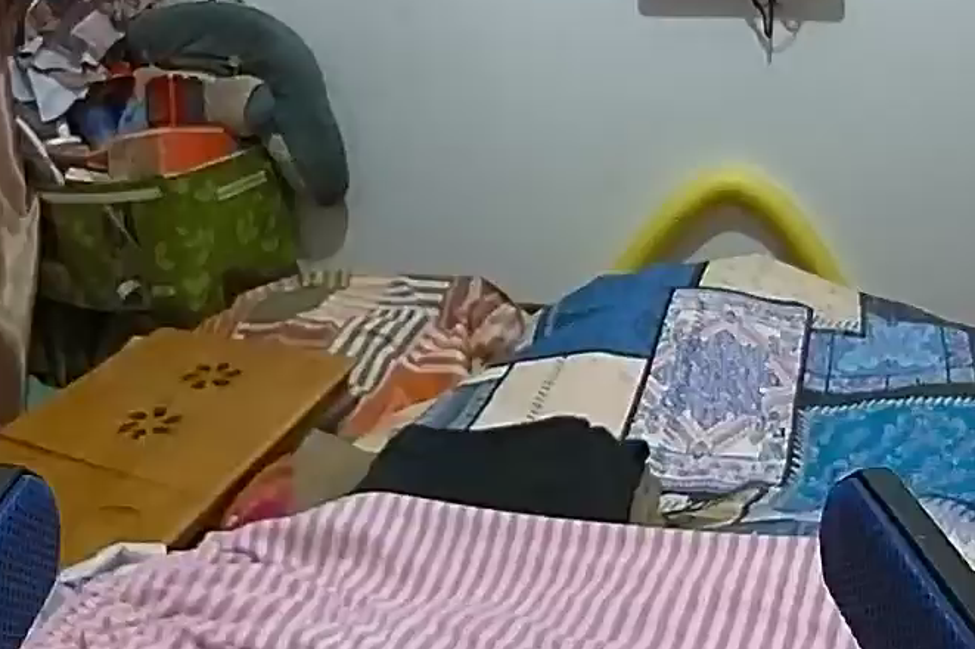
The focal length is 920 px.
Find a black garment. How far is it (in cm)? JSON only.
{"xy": [564, 469], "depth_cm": 74.2}
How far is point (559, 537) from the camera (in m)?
0.602
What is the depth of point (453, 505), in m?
0.646
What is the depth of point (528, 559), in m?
0.590
